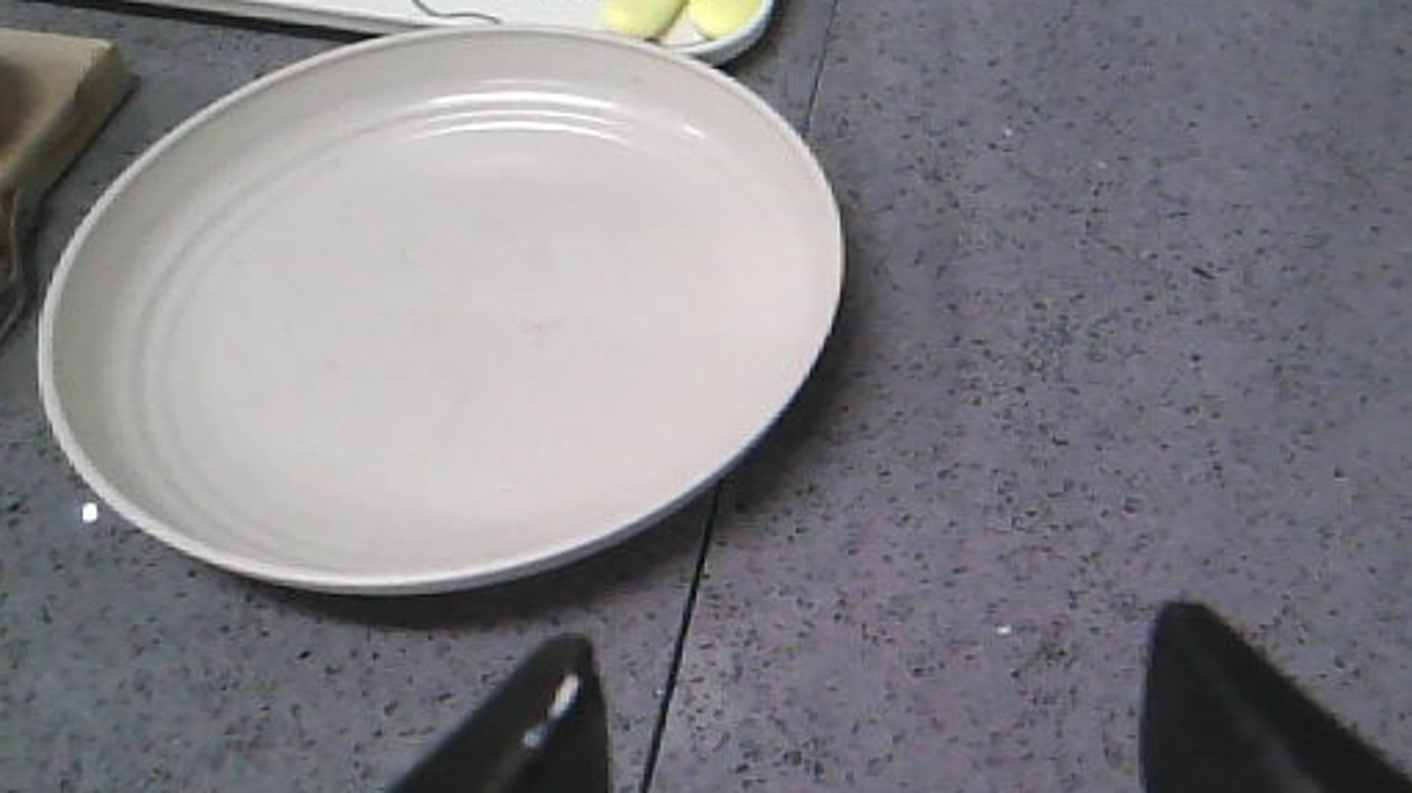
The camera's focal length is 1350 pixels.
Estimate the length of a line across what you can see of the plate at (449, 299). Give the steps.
True size ≈ 19.4 cm
Edge pixels: (45, 310), (833, 310)
Size in the image = 833 - 45 = 788 px
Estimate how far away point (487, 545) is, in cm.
31.8
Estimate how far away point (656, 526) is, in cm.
32.8
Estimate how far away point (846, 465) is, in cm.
34.1
